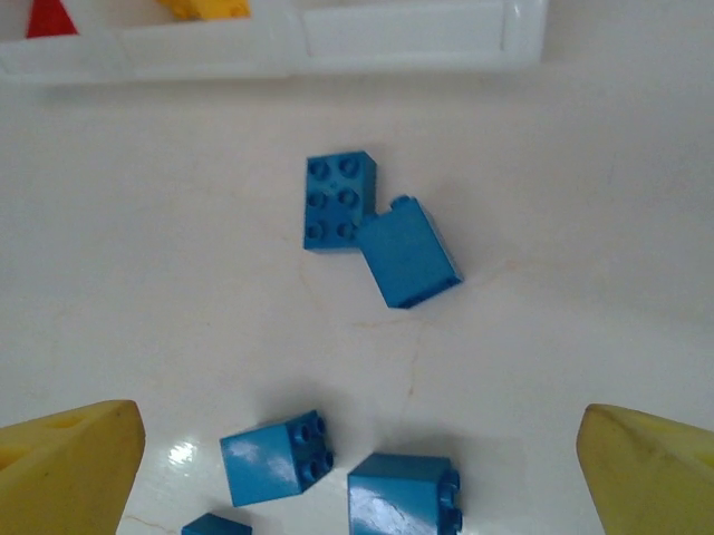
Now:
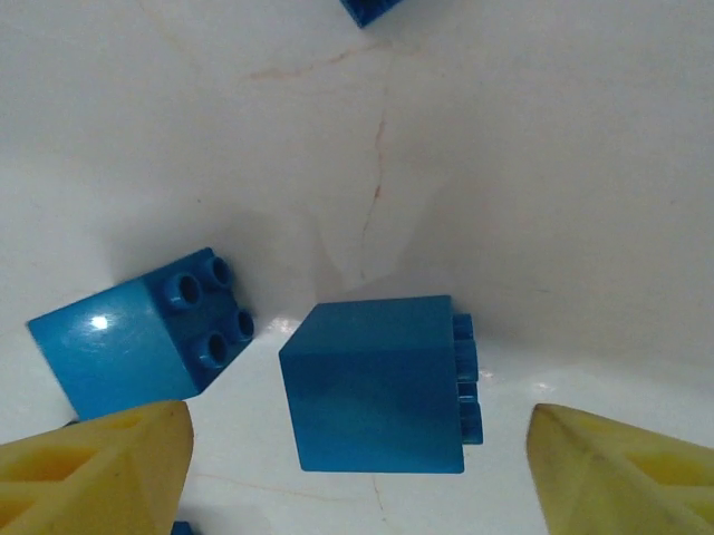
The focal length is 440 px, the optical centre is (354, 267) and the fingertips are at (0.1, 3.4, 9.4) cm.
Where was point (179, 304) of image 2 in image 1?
[299, 441]
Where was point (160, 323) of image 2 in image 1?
[289, 450]
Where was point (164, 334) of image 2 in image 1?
[289, 456]
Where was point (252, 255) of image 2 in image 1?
[338, 418]
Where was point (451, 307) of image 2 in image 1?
[449, 464]
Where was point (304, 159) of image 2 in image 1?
[373, 369]
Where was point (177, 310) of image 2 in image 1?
[298, 444]
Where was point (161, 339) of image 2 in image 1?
[287, 459]
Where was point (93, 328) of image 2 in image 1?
[253, 447]
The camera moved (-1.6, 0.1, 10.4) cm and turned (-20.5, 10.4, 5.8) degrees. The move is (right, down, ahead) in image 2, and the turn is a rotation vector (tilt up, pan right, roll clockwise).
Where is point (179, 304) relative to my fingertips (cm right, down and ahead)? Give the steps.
Same point in image 1: (299, 441)
Lens distortion: small
Without the rotation = (299, 441) rotated by (20.5, -10.4, -5.8) degrees = (231, 287)
Disparity in x = 231 - 179 = 52 px
Pixels from centre = 231 - 354 = -123 px
Depth = (focal length · move right - pixels from centre · move ahead) / disparity = (440 · (-1.6) - (-123) · 10.4) / 52 = (-704 - (-1279.2)) / 52 = 575.2 / 52 = 11.1 cm
Right of the camera = (x - centre x) · depth / focal length = (179 - 354) · 11.1 / 440 = -4.4 cm
Down from the camera = (y - centre y) · depth / focal length = (304 - 267) · 11.1 / 440 = 0.9 cm
Offset = (right, down, depth) - fingertips = (-4.4, 0.9, 11.1) - (0.1, 3.4, 9.4) = (-4.5, -2.5, 1.7) cm
Between the fingers? no
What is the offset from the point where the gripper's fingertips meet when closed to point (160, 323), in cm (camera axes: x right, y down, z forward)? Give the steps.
Same point in image 1: (289, 450)
Lens distortion: small
Without the rotation = (289, 450) rotated by (20.5, -10.4, -5.8) degrees = (223, 296)
Disparity in x = 223 - 160 = 63 px
Pixels from centre = 223 - 354 = -131 px
Depth = (focal length · move right - pixels from centre · move ahead) / disparity = (440 · (-1.6) - (-131) · 10.4) / 63 = (-704 - (-1362.4)) / 63 = 658.4 / 63 = 10.5 cm
Right of the camera = (x - centre x) · depth / focal length = (160 - 354) · 10.5 / 440 = -4.6 cm
Down from the camera = (y - centre y) · depth / focal length = (323 - 267) · 10.5 / 440 = 1.3 cm
Offset = (right, down, depth) - fingertips = (-4.6, 1.3, 10.5) - (0.1, 3.4, 9.4) = (-4.7, -2.1, 1.1) cm
Between the fingers? no
